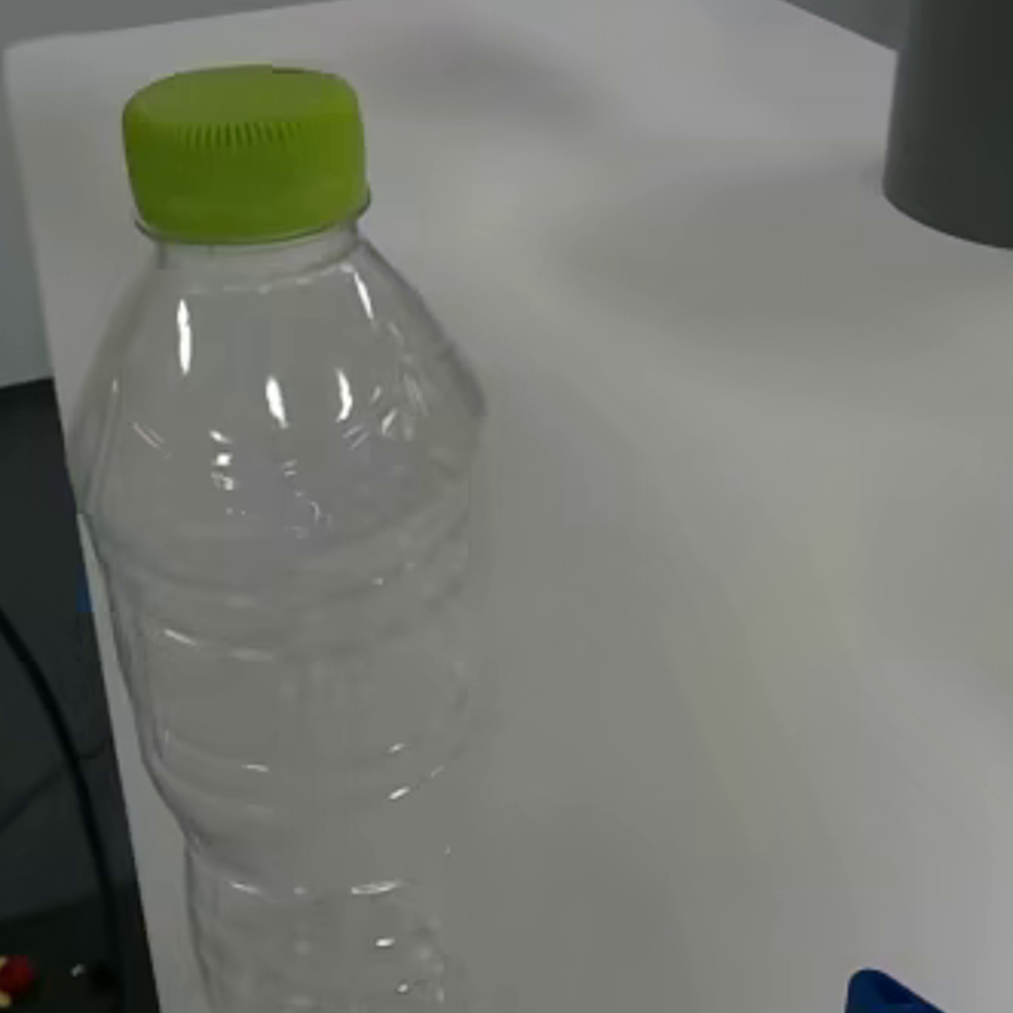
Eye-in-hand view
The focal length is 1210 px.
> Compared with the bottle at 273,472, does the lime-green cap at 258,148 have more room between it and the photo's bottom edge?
yes
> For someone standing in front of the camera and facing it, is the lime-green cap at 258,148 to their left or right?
right
